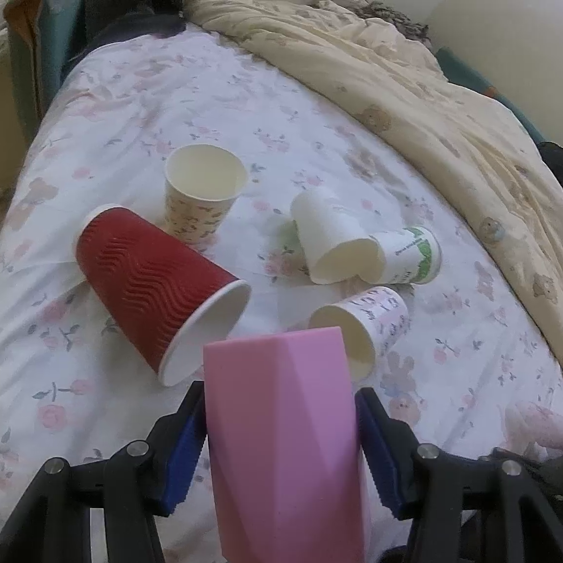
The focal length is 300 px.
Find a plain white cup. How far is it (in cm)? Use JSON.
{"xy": [336, 246], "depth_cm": 24.7}
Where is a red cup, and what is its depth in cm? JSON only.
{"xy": [170, 299], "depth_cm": 15.7}
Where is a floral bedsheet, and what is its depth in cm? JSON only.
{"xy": [61, 384], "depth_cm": 16.6}
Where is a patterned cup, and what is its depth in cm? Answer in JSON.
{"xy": [371, 319], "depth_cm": 22.3}
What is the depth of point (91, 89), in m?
0.278
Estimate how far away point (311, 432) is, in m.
0.083
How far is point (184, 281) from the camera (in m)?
0.163
